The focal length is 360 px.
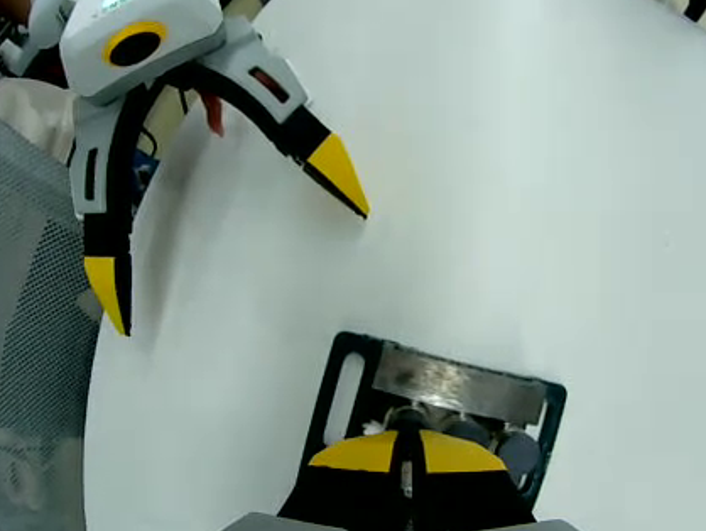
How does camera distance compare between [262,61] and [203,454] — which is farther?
[203,454]

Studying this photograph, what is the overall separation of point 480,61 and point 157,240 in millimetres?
280

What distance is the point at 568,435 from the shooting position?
0.167m

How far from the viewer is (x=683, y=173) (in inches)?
7.61

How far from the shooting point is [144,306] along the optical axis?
0.222 m

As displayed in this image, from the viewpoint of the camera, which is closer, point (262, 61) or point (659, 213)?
point (262, 61)

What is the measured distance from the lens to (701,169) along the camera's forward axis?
19.1cm

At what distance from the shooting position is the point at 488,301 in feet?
0.635

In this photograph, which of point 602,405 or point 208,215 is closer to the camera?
point 602,405

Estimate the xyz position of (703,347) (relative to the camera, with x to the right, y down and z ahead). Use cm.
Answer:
(25.0, 6.2, 16.0)

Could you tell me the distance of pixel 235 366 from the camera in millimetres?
203

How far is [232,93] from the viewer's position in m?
0.158

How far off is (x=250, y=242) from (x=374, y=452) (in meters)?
0.164

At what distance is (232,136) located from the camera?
0.809 feet

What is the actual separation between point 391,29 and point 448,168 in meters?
0.149

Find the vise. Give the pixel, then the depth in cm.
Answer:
(434, 376), 14.7 cm

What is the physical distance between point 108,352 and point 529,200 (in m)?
0.315

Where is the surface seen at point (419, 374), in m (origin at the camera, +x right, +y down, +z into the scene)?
(0.028, 0.047, 0.148)
